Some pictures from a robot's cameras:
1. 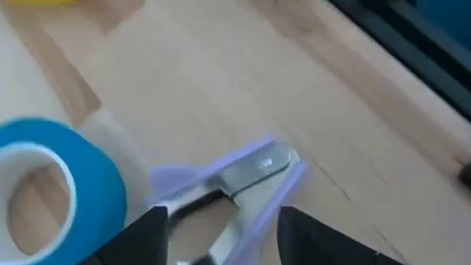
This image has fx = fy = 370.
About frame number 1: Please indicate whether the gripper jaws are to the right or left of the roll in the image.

right

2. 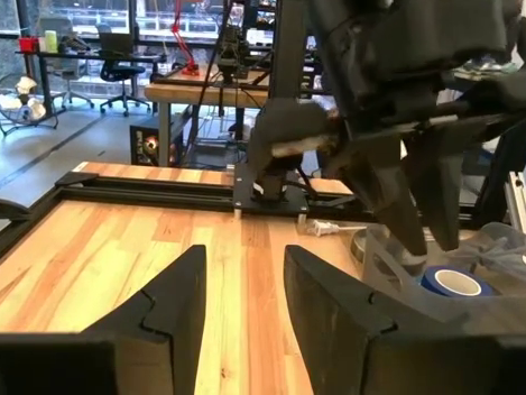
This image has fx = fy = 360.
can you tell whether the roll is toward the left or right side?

right

